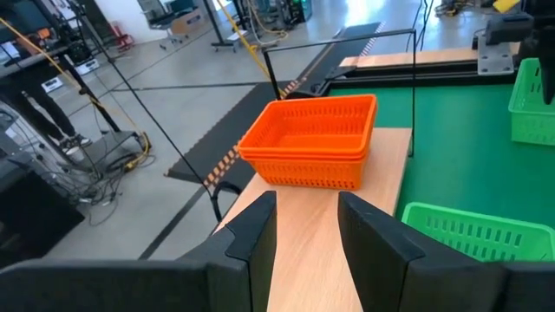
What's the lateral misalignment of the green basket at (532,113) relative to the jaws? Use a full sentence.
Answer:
Compared with the fingertips, the green basket at (532,113) sits off to the side by 0.297 m right.
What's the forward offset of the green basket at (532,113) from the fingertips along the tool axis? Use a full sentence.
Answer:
Along the gripper's pointing direction, the green basket at (532,113) lies ahead of the fingertips by 0.240 m.
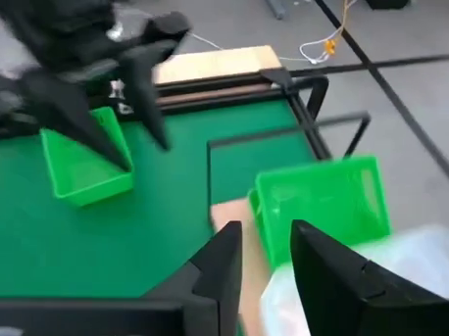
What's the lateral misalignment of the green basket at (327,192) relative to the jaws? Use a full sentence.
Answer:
Compared with the fingertips, the green basket at (327,192) sits off to the side by 0.098 m right.
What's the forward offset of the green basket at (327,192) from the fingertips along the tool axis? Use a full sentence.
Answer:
Along the gripper's pointing direction, the green basket at (327,192) lies ahead of the fingertips by 0.249 m.
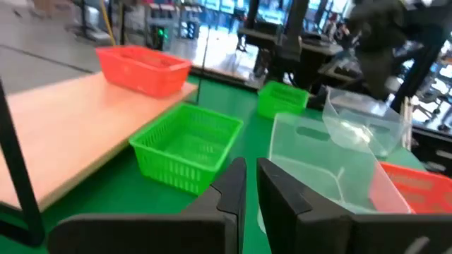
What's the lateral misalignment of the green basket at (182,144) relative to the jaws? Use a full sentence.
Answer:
Compared with the fingertips, the green basket at (182,144) sits off to the side by 0.086 m left.
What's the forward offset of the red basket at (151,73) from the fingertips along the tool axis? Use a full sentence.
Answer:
Along the gripper's pointing direction, the red basket at (151,73) lies ahead of the fingertips by 0.306 m.
